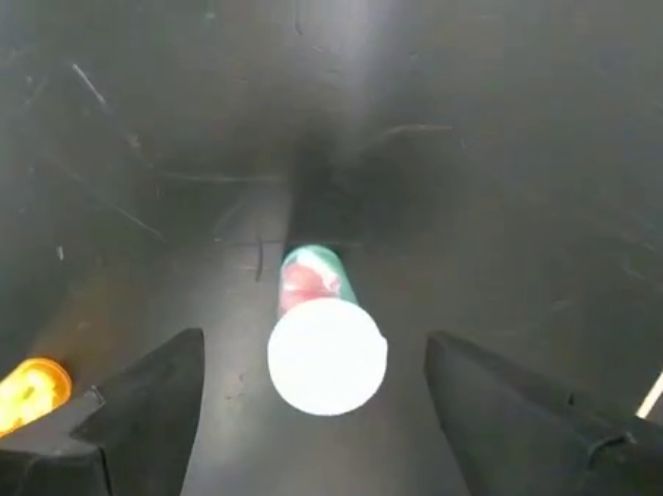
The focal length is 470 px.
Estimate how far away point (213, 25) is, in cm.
14.3
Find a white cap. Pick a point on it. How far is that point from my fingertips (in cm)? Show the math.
Where the fingertips would meet: pixel (318, 349), depth ≈ 11.0 cm
White cap: pixel (326, 347), depth ≈ 11.8 cm
Ahead = object depth − fingertip depth = 11.8 − 11.0 = 0.8 cm
Right of the fingertips ≈ 0.3 cm
Down from the fingertips ≈ 0.1 cm
Distance = √(ahead² + right² + down²) = √(0.8² + 0.3² + 0.1²) = 0.9 cm
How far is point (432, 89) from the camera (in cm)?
14.9
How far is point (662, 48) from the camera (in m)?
0.145
